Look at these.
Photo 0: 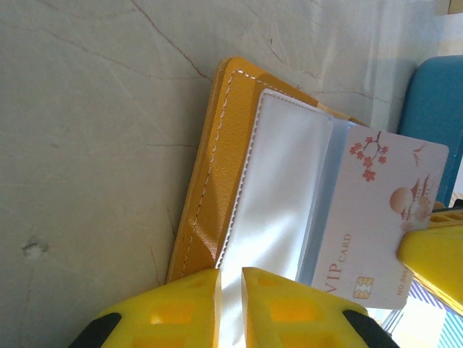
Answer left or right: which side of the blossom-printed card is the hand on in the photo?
Left
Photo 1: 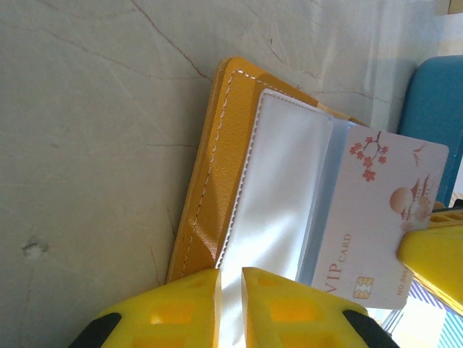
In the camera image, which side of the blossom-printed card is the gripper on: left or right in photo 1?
Left
